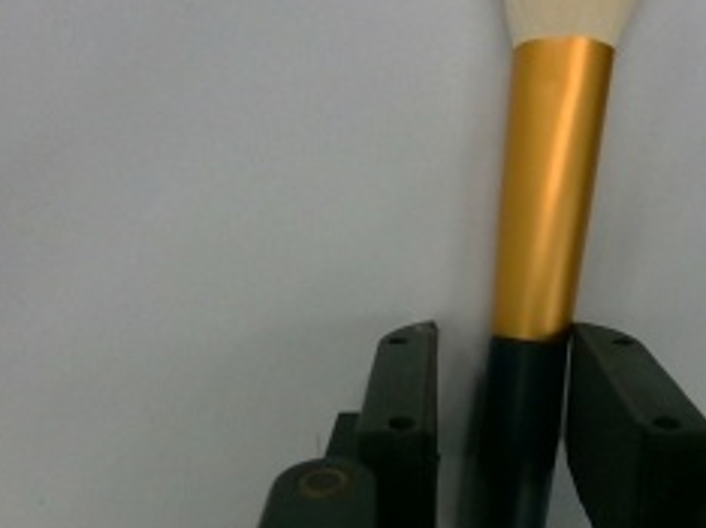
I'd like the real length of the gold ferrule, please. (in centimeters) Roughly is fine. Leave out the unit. 4
